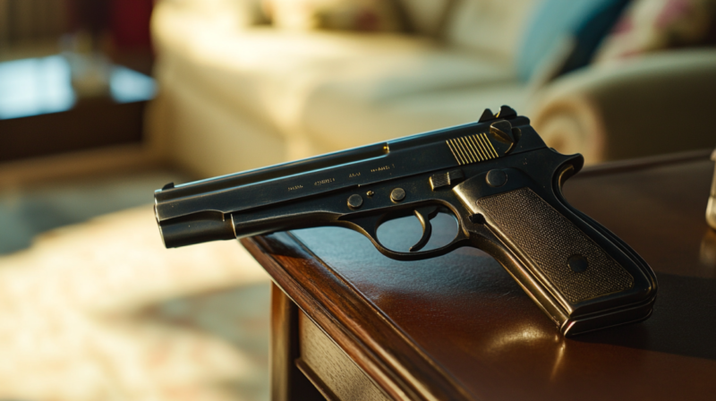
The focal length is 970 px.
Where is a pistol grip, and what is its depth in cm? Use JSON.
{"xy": [560, 254], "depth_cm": 40.8}
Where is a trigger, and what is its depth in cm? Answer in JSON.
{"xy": [426, 226], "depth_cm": 43.2}
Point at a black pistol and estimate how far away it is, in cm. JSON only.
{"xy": [433, 184], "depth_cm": 43.4}
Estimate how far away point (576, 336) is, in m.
0.393
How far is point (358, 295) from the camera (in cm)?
41.2
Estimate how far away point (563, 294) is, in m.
0.394
